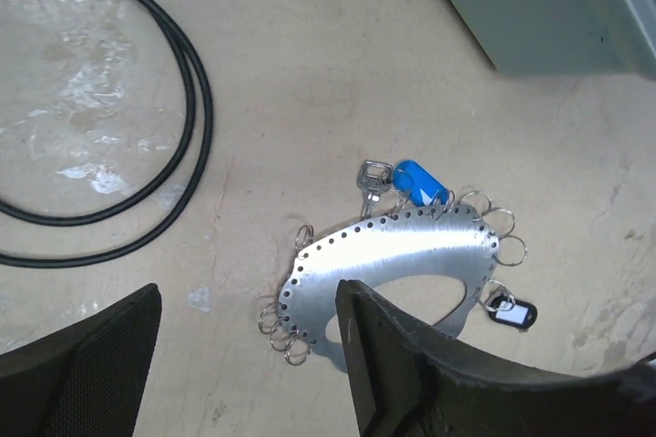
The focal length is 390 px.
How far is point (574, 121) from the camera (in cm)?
28.8
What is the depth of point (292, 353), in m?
0.277
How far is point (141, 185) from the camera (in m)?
0.230
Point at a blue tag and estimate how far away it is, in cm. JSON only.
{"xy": [415, 182], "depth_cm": 26.7}
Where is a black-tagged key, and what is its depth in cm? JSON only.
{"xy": [520, 316], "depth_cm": 31.0}
